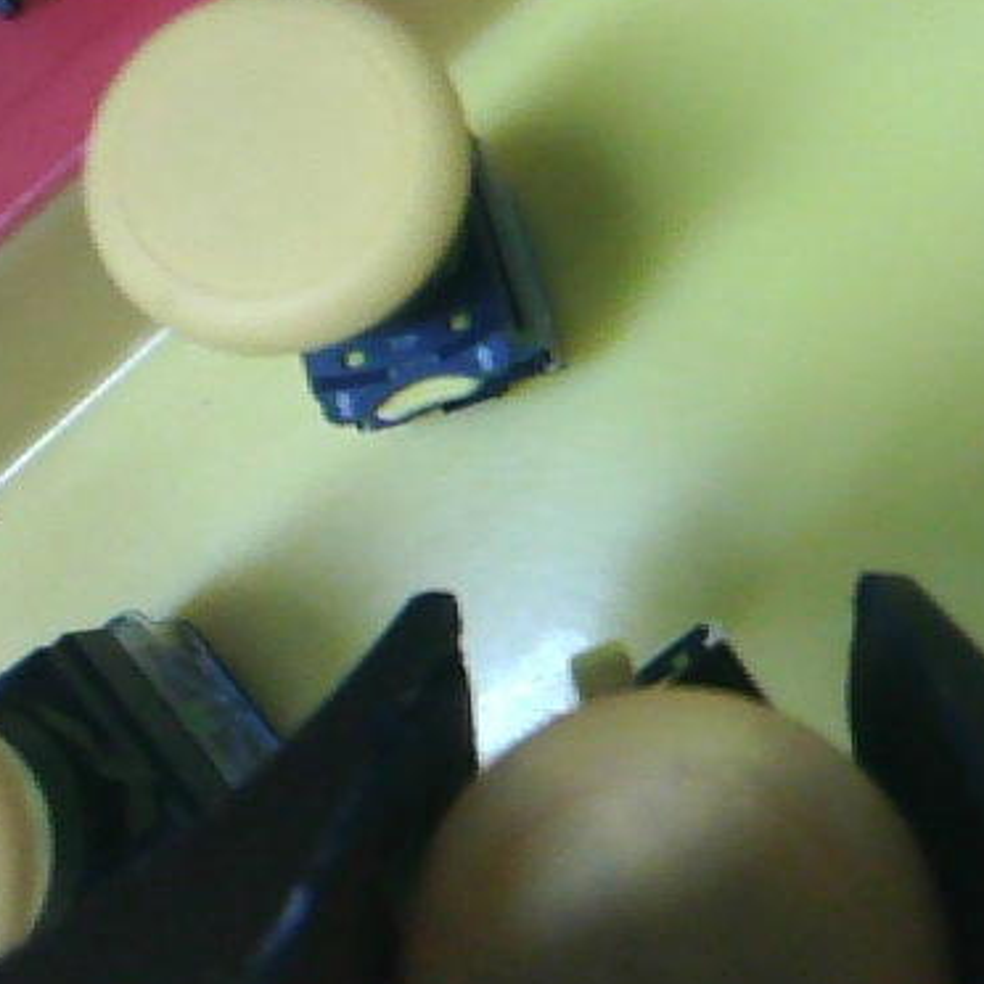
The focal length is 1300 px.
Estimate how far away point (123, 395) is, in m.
0.205
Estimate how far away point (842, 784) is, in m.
0.091
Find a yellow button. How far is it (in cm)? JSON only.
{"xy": [279, 149], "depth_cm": 13.0}
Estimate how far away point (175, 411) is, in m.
0.204
